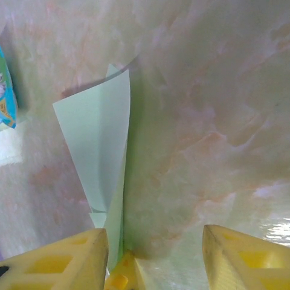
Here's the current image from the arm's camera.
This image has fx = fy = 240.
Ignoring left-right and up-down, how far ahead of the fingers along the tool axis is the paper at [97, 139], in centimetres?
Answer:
About 10 centimetres.
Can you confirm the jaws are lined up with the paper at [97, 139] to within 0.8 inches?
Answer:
No.
